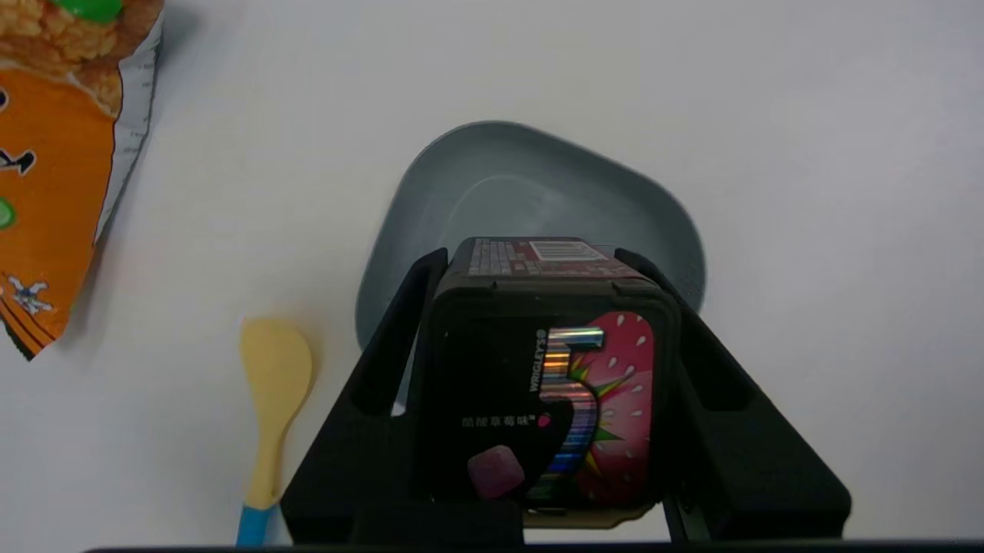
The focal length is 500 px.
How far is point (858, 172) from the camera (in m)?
0.20
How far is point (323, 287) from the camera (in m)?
0.25
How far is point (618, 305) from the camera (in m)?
0.09
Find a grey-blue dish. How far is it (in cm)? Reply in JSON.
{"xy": [538, 177], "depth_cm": 21.8}
